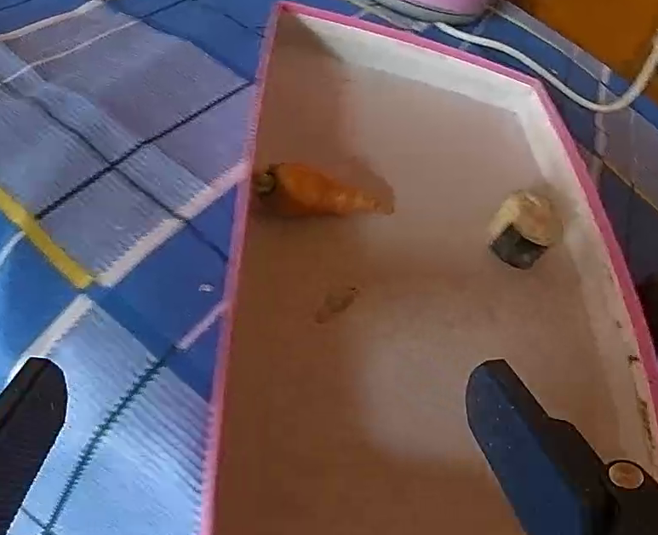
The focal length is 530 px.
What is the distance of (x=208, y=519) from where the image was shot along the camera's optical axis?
116 millimetres

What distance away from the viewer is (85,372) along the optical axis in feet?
0.528

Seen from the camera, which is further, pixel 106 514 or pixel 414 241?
pixel 414 241

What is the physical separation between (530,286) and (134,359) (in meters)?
0.180

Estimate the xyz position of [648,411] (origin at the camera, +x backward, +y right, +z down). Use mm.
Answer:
(-193, 141, 65)

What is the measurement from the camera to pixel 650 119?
44.2cm

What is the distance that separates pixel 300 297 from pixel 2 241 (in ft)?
0.388

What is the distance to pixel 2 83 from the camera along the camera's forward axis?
0.215 meters

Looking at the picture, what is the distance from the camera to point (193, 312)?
180 mm

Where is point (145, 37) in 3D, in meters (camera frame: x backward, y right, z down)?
(-0.272, -0.106, -0.135)

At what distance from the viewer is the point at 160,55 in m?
0.265

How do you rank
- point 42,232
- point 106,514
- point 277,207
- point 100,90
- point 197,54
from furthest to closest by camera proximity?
point 197,54 → point 100,90 → point 277,207 → point 42,232 → point 106,514

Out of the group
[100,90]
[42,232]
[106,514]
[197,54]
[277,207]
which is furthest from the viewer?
[197,54]

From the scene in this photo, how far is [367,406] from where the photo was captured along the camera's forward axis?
7.10 inches

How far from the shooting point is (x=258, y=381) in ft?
0.569

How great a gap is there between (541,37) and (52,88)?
1.441 feet

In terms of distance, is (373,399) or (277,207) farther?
(277,207)

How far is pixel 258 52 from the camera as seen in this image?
11.55 inches

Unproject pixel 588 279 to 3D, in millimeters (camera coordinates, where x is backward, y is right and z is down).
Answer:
(-250, 136, 9)

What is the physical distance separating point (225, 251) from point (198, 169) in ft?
0.153

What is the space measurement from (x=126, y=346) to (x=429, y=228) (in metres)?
0.144

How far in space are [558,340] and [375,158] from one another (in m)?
0.127

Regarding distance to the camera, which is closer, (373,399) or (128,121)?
(373,399)
